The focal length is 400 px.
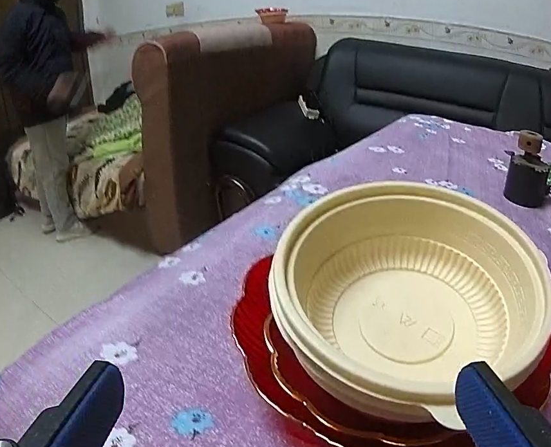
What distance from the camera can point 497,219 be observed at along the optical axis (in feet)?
0.688

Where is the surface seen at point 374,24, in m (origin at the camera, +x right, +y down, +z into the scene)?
(0.482, -0.999, 1.748)

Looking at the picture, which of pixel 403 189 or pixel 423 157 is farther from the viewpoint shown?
pixel 423 157

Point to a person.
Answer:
(42, 86)

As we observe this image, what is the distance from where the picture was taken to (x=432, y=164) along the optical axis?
55.5 cm

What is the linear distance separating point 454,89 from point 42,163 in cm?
194.7

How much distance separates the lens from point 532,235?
378 mm

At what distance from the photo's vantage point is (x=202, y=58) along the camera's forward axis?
133.2 centimetres

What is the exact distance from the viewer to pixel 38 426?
70 mm

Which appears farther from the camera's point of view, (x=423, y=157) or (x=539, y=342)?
(x=423, y=157)

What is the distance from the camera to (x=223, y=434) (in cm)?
19.6

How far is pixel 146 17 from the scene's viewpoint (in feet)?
8.267

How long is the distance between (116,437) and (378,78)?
1.693m

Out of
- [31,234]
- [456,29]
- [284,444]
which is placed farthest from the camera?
[31,234]

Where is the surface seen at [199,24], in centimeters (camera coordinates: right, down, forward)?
(-50.1, -130.1, 231.4)

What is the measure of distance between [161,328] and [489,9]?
73.55 inches

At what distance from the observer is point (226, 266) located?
335 millimetres

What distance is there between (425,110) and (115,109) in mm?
2003
